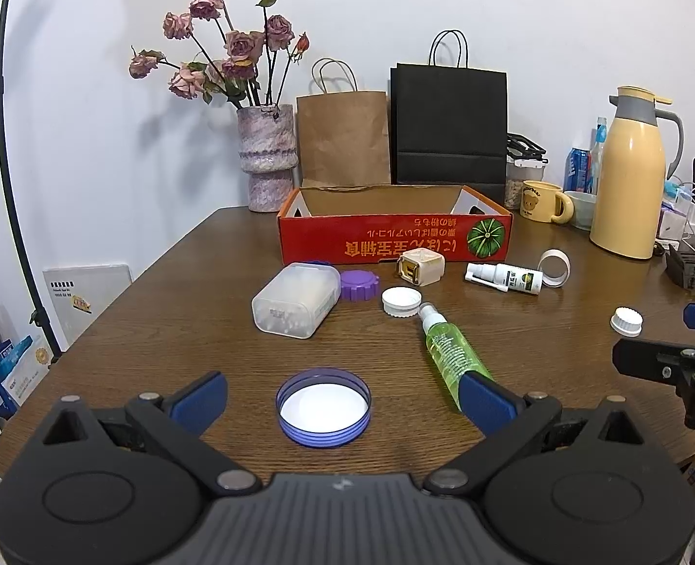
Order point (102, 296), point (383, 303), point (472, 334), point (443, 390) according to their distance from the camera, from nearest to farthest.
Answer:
point (443, 390)
point (472, 334)
point (383, 303)
point (102, 296)

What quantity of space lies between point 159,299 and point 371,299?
0.894ft

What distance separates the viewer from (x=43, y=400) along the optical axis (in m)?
0.24

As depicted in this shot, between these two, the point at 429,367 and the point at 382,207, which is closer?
the point at 429,367

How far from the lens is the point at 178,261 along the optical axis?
0.55 m

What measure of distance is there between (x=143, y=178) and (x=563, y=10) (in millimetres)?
1269

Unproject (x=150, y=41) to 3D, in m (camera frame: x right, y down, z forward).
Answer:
(-0.524, -0.645, 0.702)

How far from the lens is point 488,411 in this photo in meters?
0.11

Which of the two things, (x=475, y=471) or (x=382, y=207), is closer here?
(x=475, y=471)

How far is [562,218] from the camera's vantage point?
670 mm

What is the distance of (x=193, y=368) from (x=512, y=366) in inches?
11.40

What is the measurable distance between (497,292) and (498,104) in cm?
50.7

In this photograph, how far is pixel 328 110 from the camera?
2.496 feet

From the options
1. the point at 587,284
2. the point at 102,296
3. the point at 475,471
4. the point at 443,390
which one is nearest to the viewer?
the point at 475,471

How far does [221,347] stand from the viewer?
337 millimetres

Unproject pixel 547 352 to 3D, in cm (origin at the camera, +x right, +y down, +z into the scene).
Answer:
(19.3, 6.7, 30.9)

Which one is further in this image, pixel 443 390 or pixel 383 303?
pixel 383 303

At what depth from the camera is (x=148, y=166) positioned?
85.5cm

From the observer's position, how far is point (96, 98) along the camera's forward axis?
0.76 m

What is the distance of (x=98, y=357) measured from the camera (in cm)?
31.2

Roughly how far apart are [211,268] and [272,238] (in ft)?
0.49

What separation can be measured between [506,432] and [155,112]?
1.03 m

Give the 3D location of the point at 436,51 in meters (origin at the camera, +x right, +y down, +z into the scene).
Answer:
(0.220, -0.564, 0.738)
